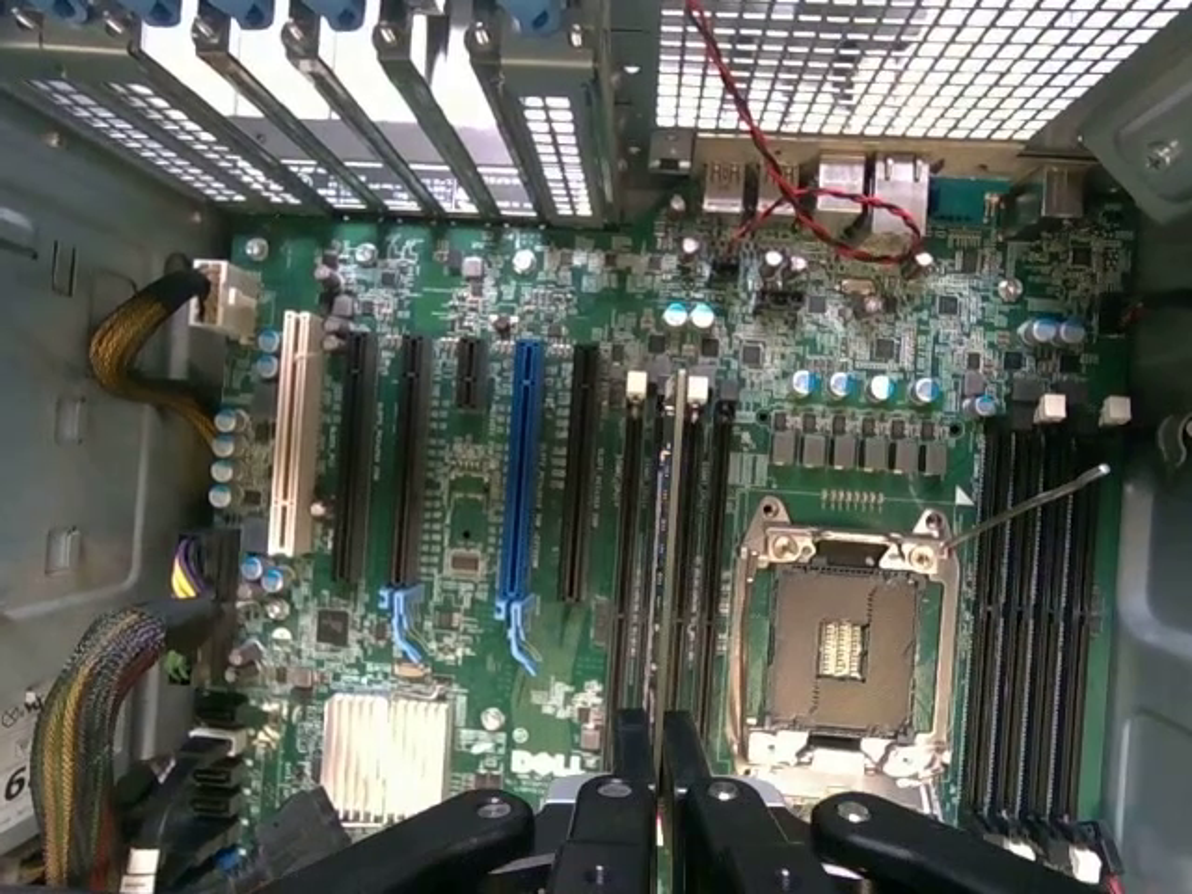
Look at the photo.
(1) Tell me the width of the bare CPU socket located at (842, 643) in the real world.
(1) 49 millimetres
(2) 18 millimetres
(3) 79 millimetres
(4) 30 millimetres
Solution: 1
(2) How far does the camera sit from the bare CPU socket located at (842, 643)?
(1) 256 millimetres
(2) 528 millimetres
(3) 124 millimetres
(4) 60 millimetres
Solution: 1
